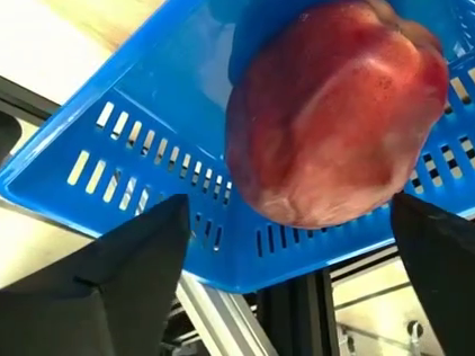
Gripper direction (vertical, image) to get away from the red fruit located at column 335, row 107: down.
In order to be centred horizontally, the blue slotted plastic basket located at column 127, row 149 would have to be shifted to the right.
Left/right direction to push the blue slotted plastic basket located at column 127, row 149 to the red fruit located at column 335, row 107: right.
Pushing the red fruit located at column 335, row 107 to the blue slotted plastic basket located at column 127, row 149 moves it, in depth from the camera, farther
